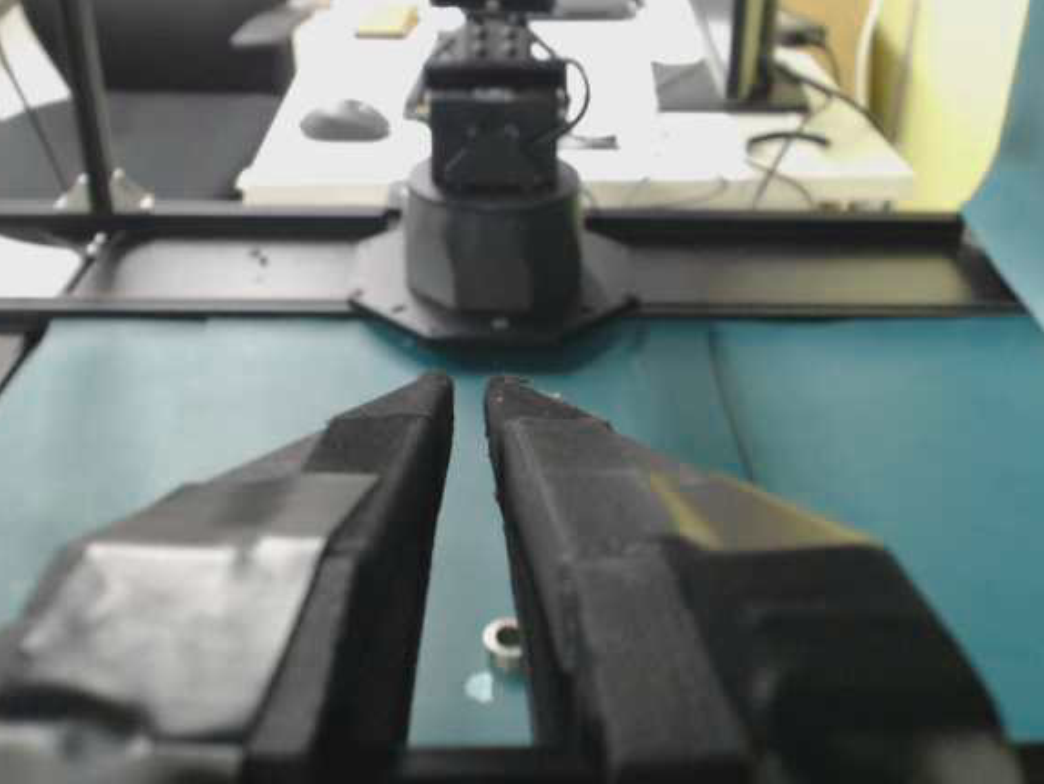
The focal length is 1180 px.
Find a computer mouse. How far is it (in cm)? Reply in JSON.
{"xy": [343, 121], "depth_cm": 123.9}
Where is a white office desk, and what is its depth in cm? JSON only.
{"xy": [689, 148], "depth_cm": 117.1}
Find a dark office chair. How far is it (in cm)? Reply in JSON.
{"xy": [161, 0], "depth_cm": 190.6}
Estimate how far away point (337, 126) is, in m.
1.237
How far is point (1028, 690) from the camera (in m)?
0.515
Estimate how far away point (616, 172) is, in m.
1.103
